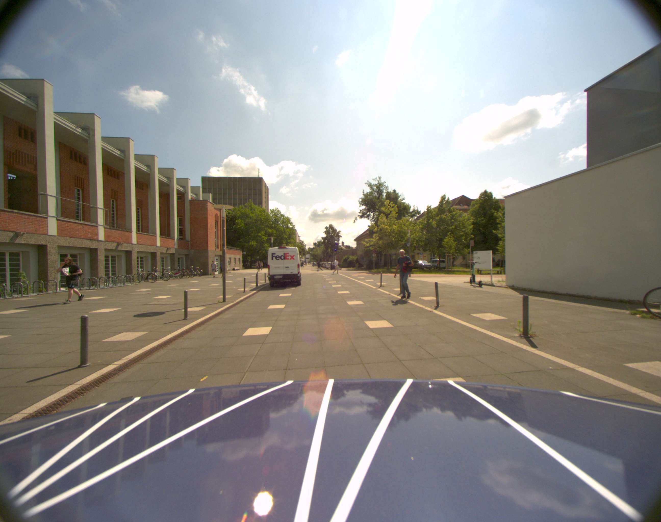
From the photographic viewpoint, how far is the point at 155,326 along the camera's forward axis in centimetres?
640

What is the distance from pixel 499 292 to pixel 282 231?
62.7 metres

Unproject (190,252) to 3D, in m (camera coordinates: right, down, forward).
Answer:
(-16.71, -1.35, 27.39)

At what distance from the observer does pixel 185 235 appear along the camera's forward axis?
89.7 feet

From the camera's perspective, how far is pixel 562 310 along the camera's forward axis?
668 centimetres

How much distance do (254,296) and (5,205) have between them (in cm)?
1492

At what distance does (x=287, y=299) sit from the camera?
34.4ft

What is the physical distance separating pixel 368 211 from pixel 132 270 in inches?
1610

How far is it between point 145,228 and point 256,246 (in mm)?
34859

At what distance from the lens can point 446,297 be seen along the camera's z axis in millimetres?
9656

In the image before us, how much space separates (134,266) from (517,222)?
25826 mm

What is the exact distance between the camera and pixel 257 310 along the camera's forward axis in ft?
27.3

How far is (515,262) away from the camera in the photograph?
35.6 ft

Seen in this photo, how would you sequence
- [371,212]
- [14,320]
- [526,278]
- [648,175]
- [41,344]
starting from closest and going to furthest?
[41,344], [648,175], [14,320], [526,278], [371,212]

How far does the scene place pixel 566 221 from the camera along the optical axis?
865 cm

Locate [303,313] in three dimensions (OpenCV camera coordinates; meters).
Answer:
(-0.93, 1.63, 7.66)

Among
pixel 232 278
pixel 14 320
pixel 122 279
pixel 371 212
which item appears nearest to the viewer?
pixel 14 320

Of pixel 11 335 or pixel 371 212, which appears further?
pixel 371 212

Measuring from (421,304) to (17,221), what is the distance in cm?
1905

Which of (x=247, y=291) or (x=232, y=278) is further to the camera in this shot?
(x=232, y=278)

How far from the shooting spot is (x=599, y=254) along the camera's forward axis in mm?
7675

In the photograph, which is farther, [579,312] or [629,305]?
[629,305]

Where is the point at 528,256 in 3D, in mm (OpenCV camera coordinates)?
(8636, -329, 10201)
